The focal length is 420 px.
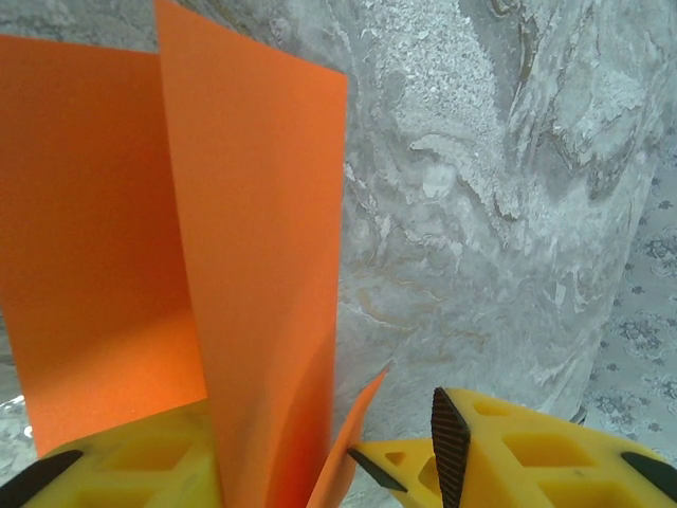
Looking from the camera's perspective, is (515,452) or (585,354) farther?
(585,354)

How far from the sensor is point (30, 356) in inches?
3.46

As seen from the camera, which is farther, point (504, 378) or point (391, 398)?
point (504, 378)

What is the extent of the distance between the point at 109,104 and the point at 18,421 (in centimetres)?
7.4

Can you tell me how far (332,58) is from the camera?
12.6 cm

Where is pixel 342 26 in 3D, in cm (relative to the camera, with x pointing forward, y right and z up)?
(12.5, 0.0, 6.9)

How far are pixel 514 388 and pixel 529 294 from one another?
89mm

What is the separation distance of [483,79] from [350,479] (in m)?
0.193

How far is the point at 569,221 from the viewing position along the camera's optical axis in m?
0.321

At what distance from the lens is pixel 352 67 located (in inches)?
5.21

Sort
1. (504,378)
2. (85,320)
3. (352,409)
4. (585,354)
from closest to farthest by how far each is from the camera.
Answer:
(85,320) < (352,409) < (504,378) < (585,354)

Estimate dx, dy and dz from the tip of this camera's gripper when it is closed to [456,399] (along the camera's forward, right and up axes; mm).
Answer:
(-12, 21, 7)

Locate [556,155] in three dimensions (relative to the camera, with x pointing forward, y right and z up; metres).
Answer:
(0.268, 0.139, 0.065)

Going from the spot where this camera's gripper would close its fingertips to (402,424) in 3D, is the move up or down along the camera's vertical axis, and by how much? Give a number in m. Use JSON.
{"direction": "down", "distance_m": 0.056}

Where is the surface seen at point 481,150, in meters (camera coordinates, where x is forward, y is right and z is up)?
(0.201, 0.067, 0.050)

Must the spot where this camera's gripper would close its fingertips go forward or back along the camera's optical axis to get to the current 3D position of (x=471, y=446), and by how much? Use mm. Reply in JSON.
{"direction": "back", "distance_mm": 25}

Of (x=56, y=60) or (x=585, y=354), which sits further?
(x=585, y=354)

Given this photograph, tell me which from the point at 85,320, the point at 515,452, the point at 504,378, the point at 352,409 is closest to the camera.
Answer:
the point at 515,452

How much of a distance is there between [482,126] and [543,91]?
6.5 centimetres

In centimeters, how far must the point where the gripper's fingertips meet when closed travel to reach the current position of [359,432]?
10.8

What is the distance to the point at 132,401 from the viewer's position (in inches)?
4.14

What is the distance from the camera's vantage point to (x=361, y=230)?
156 millimetres

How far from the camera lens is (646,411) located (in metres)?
0.549

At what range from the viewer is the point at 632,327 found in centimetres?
55.4

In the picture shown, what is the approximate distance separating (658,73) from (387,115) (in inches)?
15.02

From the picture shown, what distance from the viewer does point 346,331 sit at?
0.167 meters
